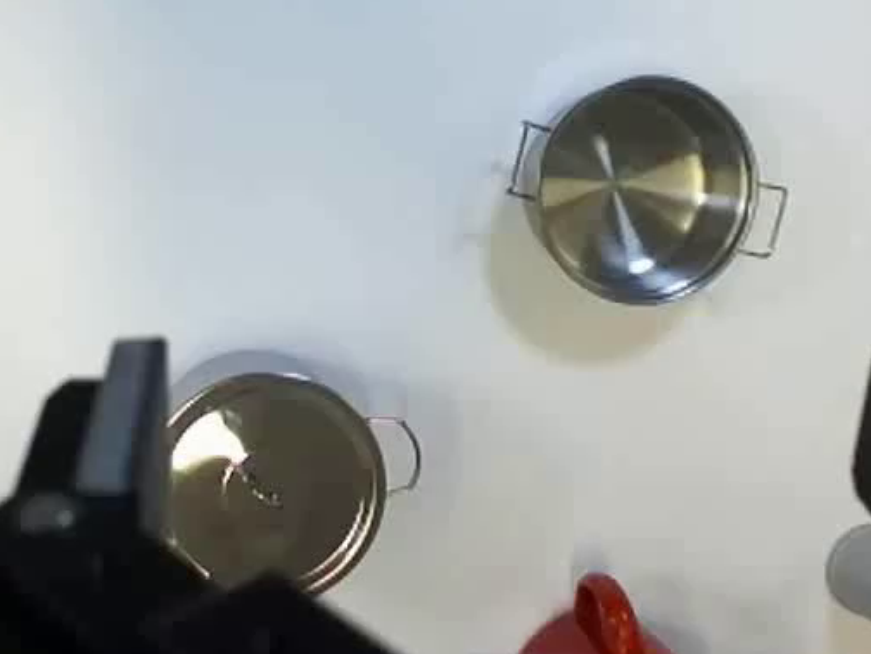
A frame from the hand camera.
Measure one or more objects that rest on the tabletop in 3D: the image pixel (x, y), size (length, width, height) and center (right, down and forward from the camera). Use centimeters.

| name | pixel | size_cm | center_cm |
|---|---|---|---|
| silver metal pot | [647, 189] | [9.9, 9.6, 3.1] | [8.9, -6.1, 58.2] |

